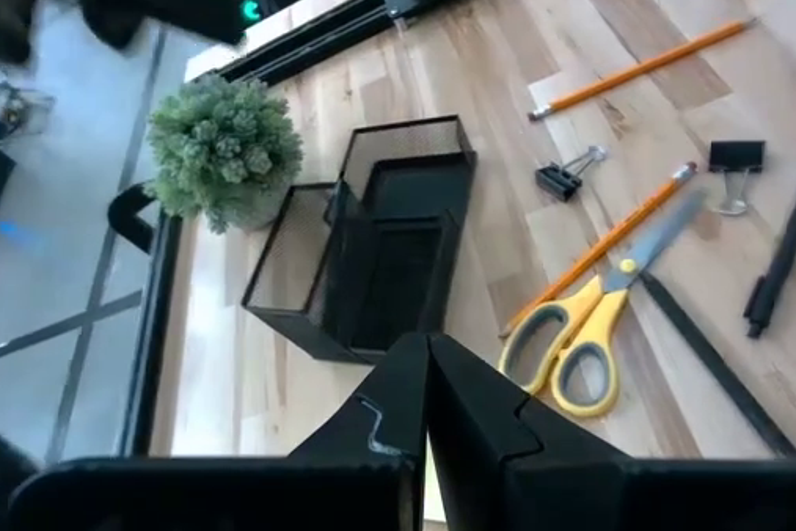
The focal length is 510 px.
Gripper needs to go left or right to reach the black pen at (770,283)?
right
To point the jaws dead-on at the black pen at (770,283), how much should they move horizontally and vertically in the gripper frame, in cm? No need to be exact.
22 cm to the right, 5 cm down
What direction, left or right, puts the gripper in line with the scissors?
right
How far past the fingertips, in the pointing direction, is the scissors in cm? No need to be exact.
roughly 21 cm
